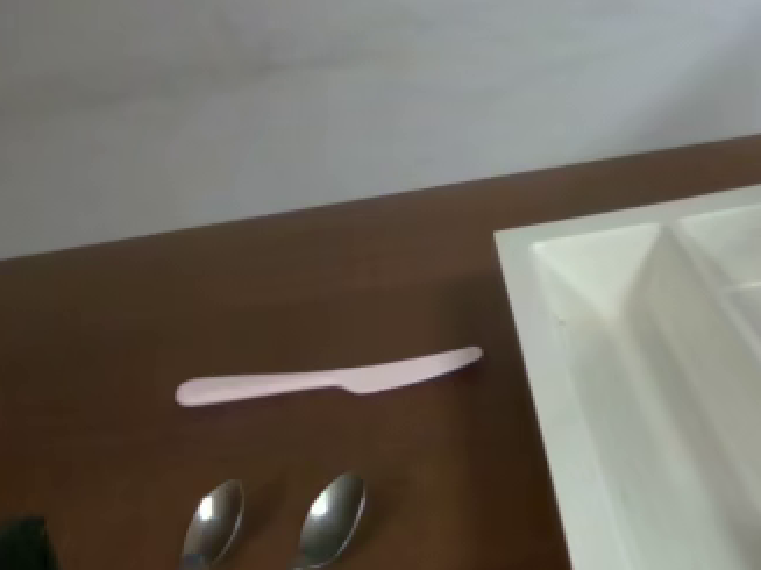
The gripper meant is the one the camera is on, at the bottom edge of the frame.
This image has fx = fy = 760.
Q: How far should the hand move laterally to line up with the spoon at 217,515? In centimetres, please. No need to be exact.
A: left by 9 cm
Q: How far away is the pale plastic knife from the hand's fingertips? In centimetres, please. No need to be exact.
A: roughly 32 cm
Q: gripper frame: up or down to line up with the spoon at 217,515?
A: down
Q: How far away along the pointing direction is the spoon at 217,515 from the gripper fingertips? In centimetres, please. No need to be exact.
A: roughly 18 cm
